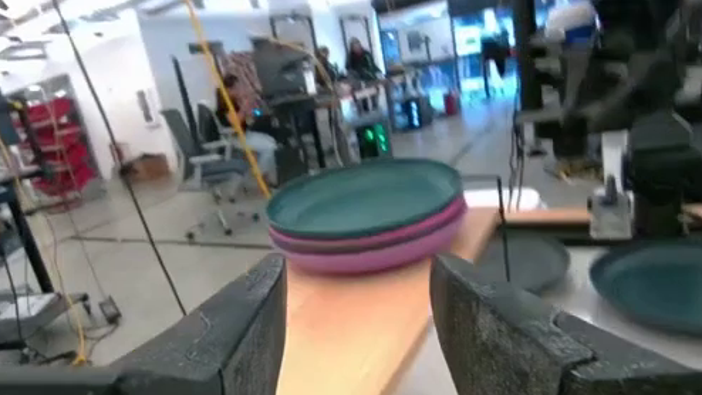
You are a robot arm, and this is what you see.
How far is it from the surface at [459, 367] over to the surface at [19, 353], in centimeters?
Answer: 300.8cm
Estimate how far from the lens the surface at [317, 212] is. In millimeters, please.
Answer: 492mm
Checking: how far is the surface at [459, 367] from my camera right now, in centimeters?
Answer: 9.0cm
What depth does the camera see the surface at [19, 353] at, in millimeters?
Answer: 2341mm
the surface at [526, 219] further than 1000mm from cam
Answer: no
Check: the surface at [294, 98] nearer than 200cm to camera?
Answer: no
